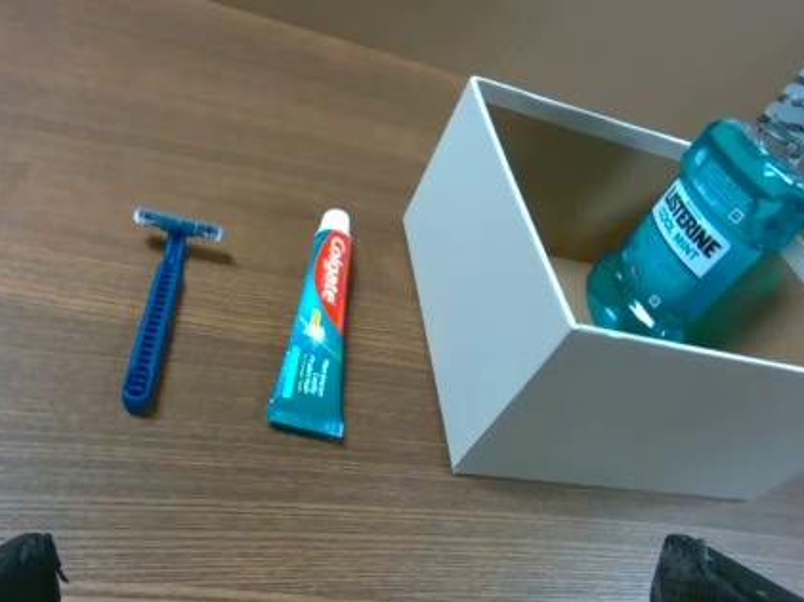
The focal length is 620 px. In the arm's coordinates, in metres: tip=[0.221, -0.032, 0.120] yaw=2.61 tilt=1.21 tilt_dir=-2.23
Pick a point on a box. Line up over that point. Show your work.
Box: at (585, 404)
Where the gripper would land: below the image
Offset right in the image ≈ 0.120 m
Offset up in the image ≈ 0.111 m
Image right, in the arm's axes = (cos(yaw), sin(yaw)) = (cos(2.61), sin(2.61)) = (-0.862, 0.507)
Image up, in the arm's axes = (-sin(yaw), cos(yaw)) = (-0.507, -0.862)
Move = offset right * image right + offset up * image up = 0.120 * (-0.862, 0.507) + 0.111 * (-0.507, -0.862) = (-0.160, -0.035) m
Goal = tip + move = (0.221, -0.032) + (-0.160, -0.035) = (0.061, -0.067) m
Distance to move = sqrt((-0.160)^2 + (-0.035)^2) = 0.164 m
Lined up to begin with (within 0.02 m)? 0.164 >= 0.02, so no
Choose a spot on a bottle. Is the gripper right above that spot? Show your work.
Bottle: at (738, 203)
Where the gripper would land: below the image
Offset right in the image ≈ 0.206 m
Offset up in the image ≈ 0.220 m
Image right, in the arm's axes = (cos(yaw), sin(yaw)) = (cos(2.61), sin(2.61)) = (-0.862, 0.507)
Image up, in the arm's axes = (-sin(yaw), cos(yaw)) = (-0.507, -0.862)
Move = offset right * image right + offset up * image up = 0.206 * (-0.862, 0.507) + 0.220 * (-0.507, -0.862) = (-0.289, -0.085) m
Goal = tip + move = (0.221, -0.032) + (-0.289, -0.085) = (-0.068, -0.117) m
Distance to move = sqrt((-0.289)^2 + (-0.085)^2) = 0.301 m
Lined up (within 0.02 m)? 0.301 >= 0.02, so no
